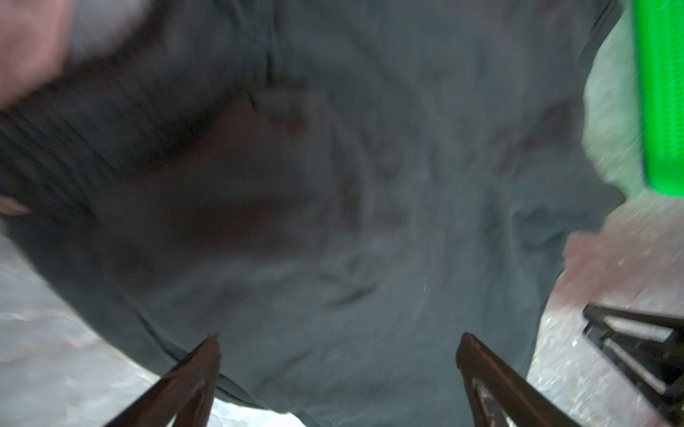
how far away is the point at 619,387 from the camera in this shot 347 mm.
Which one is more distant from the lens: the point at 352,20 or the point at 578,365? The point at 578,365.
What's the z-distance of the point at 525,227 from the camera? 252 mm.
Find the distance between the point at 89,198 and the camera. 143 mm.
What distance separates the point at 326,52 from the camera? 185 mm.
